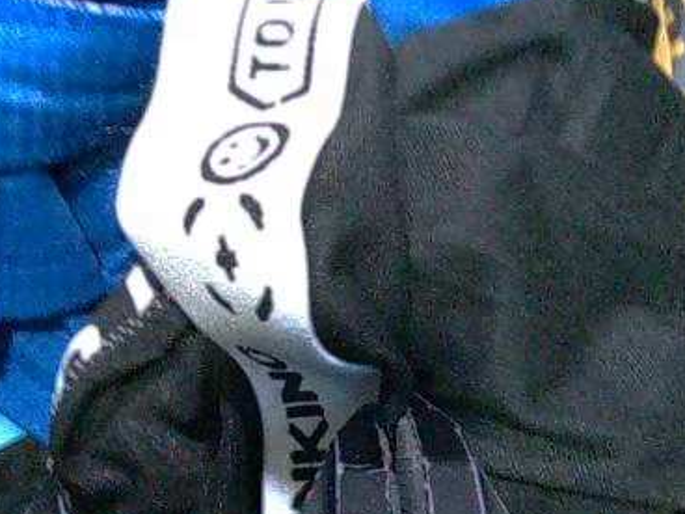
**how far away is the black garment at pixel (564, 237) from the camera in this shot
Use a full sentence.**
The estimated depth of the black garment at pixel (564, 237) from the camera is 0.112 metres.

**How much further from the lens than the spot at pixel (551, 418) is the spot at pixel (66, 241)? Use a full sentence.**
Depth-wise, the spot at pixel (66, 241) exceeds the spot at pixel (551, 418) by 0.032 metres.

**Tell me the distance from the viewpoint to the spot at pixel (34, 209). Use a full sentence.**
From the look of it, the spot at pixel (34, 209) is 0.137 metres from the camera.

